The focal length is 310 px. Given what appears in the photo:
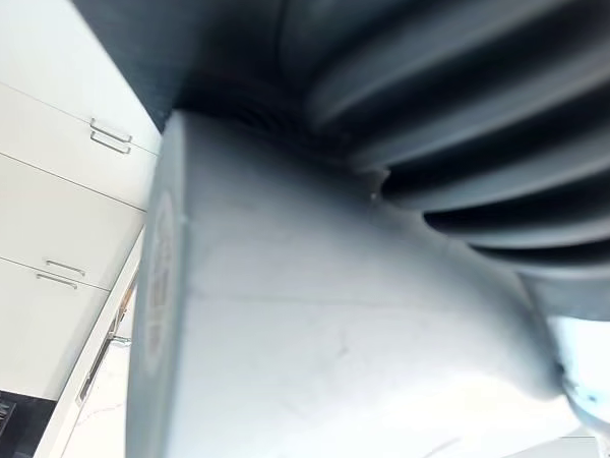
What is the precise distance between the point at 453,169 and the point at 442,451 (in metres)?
0.06

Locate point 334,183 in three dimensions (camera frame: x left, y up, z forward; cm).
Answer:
(-0.7, 1.0, 6.8)

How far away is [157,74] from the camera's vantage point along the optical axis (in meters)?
0.06

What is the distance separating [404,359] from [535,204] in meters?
0.04

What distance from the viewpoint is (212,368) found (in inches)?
2.07

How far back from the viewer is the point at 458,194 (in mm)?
63

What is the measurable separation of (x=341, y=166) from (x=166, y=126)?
0.04 meters

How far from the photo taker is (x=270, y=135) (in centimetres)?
6.7

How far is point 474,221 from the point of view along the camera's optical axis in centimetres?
6.7

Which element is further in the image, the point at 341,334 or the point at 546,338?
the point at 546,338

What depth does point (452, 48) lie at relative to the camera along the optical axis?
0.05 meters

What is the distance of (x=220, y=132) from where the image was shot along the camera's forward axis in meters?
0.06

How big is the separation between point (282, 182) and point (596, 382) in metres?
0.10

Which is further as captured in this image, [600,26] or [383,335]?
[383,335]

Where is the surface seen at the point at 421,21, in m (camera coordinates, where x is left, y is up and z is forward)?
(-0.018, 0.032, 0.048)

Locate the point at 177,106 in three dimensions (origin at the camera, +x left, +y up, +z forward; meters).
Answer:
(0.028, 0.027, 0.068)

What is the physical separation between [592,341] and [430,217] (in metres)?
0.05

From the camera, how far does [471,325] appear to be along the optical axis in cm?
7.6

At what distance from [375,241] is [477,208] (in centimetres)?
2.3

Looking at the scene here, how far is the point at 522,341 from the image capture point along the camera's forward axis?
0.08m
